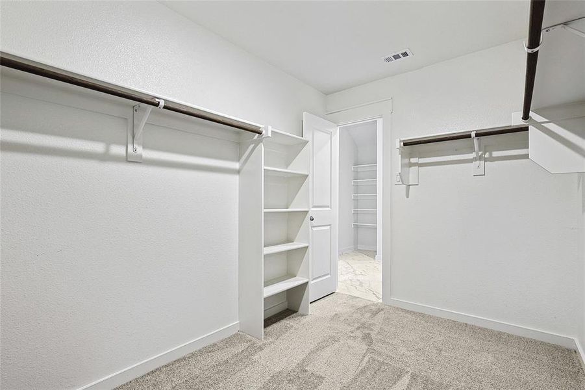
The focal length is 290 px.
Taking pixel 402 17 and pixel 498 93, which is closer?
pixel 402 17

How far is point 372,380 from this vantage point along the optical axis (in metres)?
1.78

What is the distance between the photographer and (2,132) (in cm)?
137

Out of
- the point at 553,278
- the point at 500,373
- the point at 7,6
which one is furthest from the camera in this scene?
the point at 553,278

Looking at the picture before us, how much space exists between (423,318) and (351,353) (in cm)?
103

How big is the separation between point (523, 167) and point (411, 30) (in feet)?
4.66

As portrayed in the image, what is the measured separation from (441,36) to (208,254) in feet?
8.26

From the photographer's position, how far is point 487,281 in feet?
8.33

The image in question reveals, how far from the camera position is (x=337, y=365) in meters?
1.93

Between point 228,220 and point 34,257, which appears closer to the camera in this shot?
point 34,257

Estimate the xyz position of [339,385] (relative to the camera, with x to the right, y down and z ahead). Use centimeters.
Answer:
(28, 112, 173)

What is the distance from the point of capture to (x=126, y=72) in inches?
71.5

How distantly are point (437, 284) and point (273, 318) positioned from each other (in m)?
1.60

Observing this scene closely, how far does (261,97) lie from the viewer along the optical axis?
2.75 meters

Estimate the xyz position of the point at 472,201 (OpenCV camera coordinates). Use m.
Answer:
(1.61, 0.06, 2.62)

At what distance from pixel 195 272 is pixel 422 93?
2.65m

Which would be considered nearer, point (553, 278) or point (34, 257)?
point (34, 257)

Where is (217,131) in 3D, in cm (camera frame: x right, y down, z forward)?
(-58, -49, 229)

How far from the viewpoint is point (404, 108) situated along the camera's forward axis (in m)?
3.02

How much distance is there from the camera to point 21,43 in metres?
1.44

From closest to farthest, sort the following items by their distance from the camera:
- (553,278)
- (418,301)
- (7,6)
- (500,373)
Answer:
(7,6) → (500,373) → (553,278) → (418,301)

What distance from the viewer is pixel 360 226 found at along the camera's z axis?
6.79 metres

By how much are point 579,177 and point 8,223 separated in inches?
137
